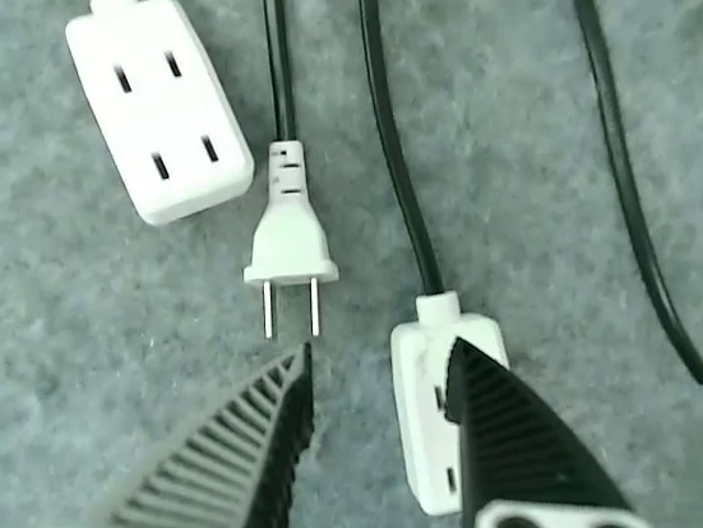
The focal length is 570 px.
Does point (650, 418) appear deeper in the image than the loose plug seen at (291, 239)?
Yes
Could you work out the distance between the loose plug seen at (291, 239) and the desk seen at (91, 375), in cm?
6.7cm
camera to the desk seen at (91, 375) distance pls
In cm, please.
16.0cm
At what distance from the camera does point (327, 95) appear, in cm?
16.4cm
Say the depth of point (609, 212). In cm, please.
17.4cm
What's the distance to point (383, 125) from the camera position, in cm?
16.3cm
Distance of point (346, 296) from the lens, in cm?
16.7cm
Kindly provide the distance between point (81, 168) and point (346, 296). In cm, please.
8.0cm
